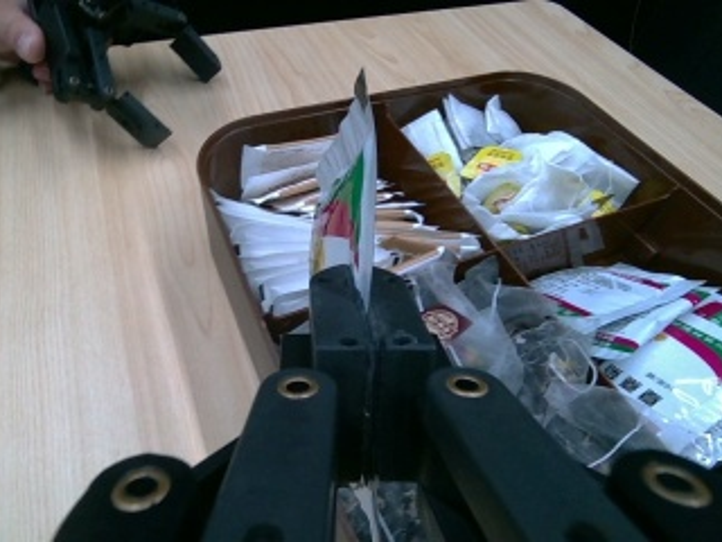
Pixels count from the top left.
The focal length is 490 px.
- Check whether pixel (192, 220) lies at a greater depth than pixel (689, 114). Write 1 for yes and 0 for no.
- 0
- Which of these is closer to the viewer: pixel (183, 260) or pixel (644, 432)?
- The closer one is pixel (644, 432).
- i need the depth for pixel (75, 220)
Give it in inches. Round it.
- Roughly 11 in.
